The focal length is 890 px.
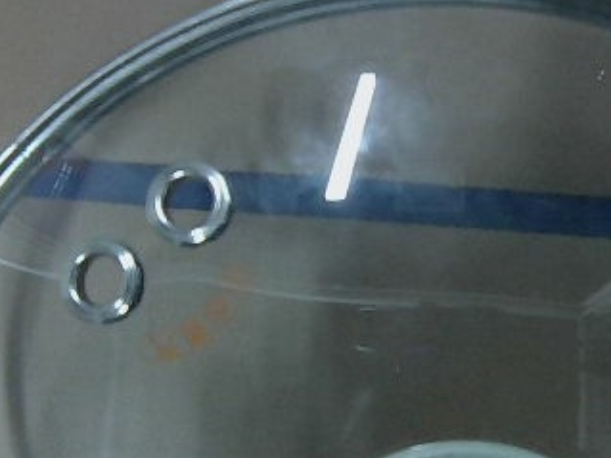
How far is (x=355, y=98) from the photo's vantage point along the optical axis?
21.8 centimetres

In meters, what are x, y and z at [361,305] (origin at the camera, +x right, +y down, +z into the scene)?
(0.014, 0.019, 0.223)

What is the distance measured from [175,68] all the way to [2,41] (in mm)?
44

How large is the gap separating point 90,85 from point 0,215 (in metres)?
0.037

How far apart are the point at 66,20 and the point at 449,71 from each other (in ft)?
0.303

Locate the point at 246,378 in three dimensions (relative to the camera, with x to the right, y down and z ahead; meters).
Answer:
(-0.015, 0.038, 0.227)

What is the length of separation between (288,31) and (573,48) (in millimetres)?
69

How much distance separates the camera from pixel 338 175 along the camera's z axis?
220mm

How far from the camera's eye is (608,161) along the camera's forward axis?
8.41 inches

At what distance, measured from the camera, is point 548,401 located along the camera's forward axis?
0.723 feet

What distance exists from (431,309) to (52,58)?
0.110 meters

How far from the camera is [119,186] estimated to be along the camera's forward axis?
21.7 centimetres

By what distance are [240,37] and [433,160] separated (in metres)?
0.054

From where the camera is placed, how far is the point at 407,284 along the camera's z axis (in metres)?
0.221

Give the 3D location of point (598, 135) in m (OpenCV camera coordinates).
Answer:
(0.072, -0.023, 0.213)

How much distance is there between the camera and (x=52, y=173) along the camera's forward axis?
20.7cm

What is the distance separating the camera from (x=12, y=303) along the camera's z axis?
22.2cm

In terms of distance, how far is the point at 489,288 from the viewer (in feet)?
0.719
